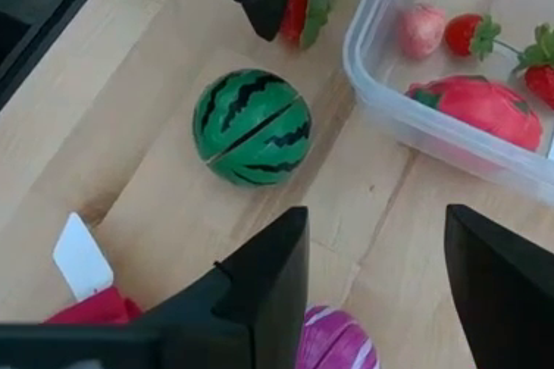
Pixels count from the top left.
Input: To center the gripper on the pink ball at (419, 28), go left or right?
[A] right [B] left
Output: A
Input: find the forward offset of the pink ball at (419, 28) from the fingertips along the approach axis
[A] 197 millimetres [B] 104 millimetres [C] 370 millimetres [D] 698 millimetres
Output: A
